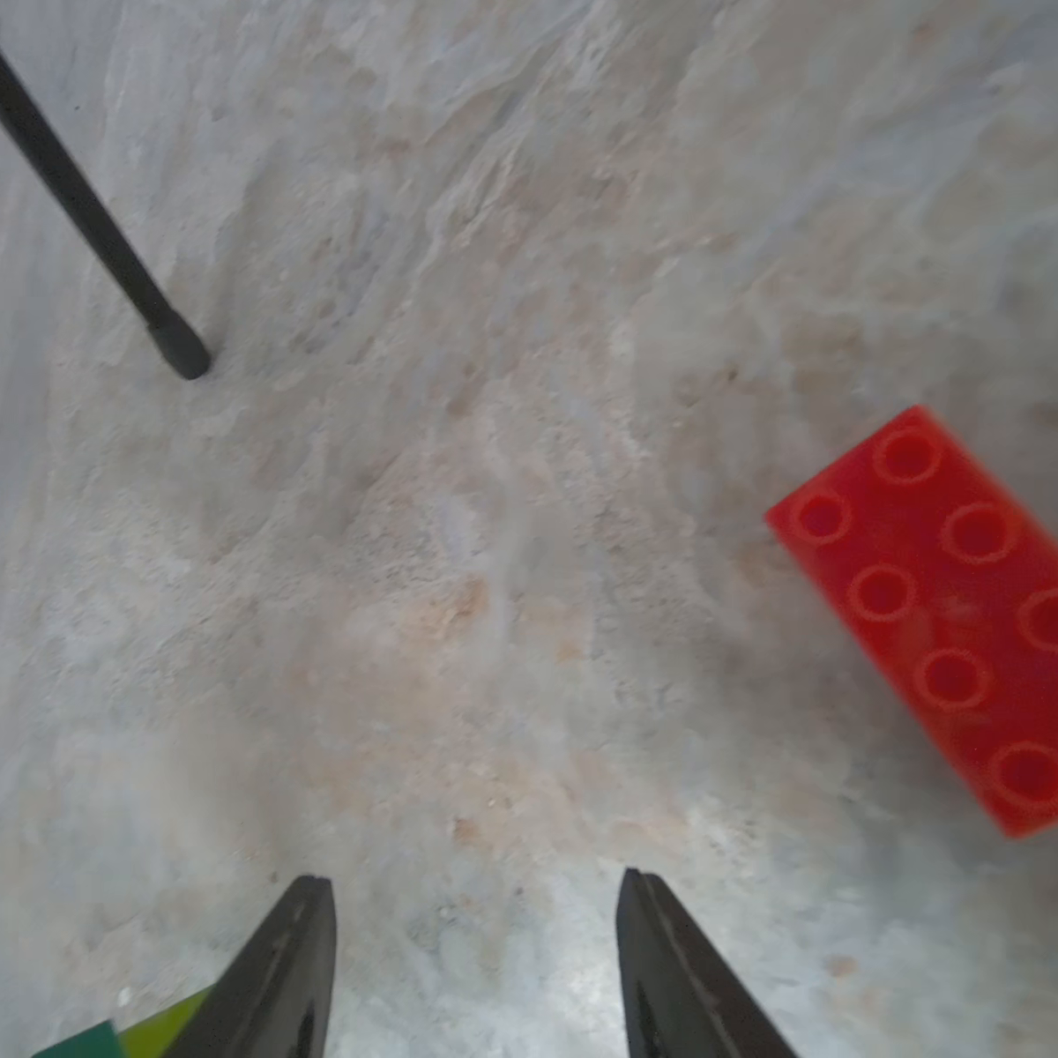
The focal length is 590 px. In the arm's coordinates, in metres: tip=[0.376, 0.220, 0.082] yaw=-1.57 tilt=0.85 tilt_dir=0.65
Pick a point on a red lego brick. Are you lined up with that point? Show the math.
Red lego brick: at (1047, 696)
Spot straight below the gripper: (623, 819)
Gap right in the image ≈ 0.079 m
Gap up in the image ≈ 0.031 m
Image right, in the arm's axes = (cos(yaw), sin(yaw)) = (cos(-1.57), sin(-1.57)) = (0.001, -1.000)
Image up, in the arm's axes = (-sin(yaw), cos(yaw)) = (1.000, 0.001)
Move = gap right × image right + gap up × image up = 0.079 × (0.001, -1.000) + 0.031 × (1.000, 0.001) = (0.031, -0.079) m
Goal = tip + move = (0.376, 0.220) + (0.031, -0.079) = (0.407, 0.141) m
Length of the move = √(0.031² + (-0.079)²) = 0.085 m
Lined up (within 0.02 m)? 0.085 ≥ 0.02, so no
